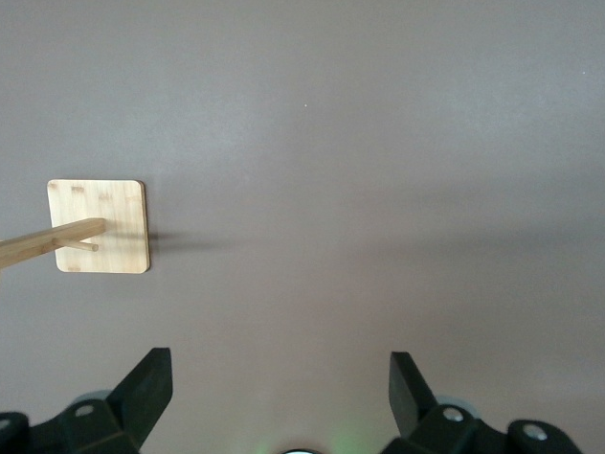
[request] What is the depth value of pixel (332, 15)?
[reply] 0.569 m
[request] How far back from the lens is pixel (212, 147)?
[reply] 0.610 m
[request] I want to know how far pixel (382, 278) is from the camera.
[reply] 0.640 m
[request] Tell which is farther away: pixel (151, 385) or pixel (548, 269).
[reply] pixel (548, 269)
[request] What depth would a depth sensor at the camera report for pixel (332, 174)?
[reply] 0.612 m
[request] From the camera, how far is pixel (159, 158)?
[reply] 0.615 m
[request] Pixel (332, 15) from pixel (212, 147), distance?
[reply] 0.278 m
[request] Give the 3D distance separating pixel (332, 174) and pixel (151, 385).
[reply] 0.511 m
